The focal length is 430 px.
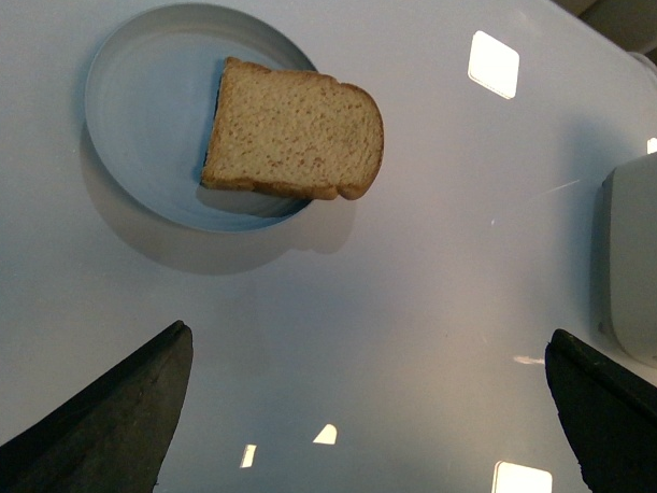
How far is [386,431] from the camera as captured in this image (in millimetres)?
347

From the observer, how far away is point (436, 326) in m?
0.392

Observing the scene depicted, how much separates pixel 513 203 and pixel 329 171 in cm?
24.3

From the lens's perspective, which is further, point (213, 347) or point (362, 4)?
point (362, 4)

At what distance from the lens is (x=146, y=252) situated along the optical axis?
12.18 inches

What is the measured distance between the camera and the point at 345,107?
0.363m

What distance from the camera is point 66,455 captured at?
0.061 metres

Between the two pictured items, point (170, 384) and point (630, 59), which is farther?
point (630, 59)

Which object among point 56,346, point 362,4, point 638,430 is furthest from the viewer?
point 362,4

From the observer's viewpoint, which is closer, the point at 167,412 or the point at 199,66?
the point at 167,412

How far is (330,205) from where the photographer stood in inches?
14.89

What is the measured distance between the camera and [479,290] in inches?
16.65

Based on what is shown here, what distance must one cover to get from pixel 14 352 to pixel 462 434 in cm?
34.7

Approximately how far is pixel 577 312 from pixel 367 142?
0.309 m

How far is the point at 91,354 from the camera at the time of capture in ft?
0.922

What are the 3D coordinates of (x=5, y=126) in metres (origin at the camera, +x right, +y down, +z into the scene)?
(-0.226, -0.084, 0.298)

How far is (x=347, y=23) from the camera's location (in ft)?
1.464

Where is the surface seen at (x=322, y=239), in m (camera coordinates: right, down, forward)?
(-0.005, -0.006, 0.366)

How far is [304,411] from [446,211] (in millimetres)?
238

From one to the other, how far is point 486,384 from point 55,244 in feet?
1.225

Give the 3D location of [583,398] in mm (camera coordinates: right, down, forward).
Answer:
(52, 31, 87)

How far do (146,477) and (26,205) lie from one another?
27.9cm

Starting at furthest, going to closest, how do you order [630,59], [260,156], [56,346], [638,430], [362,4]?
[630,59]
[362,4]
[260,156]
[56,346]
[638,430]
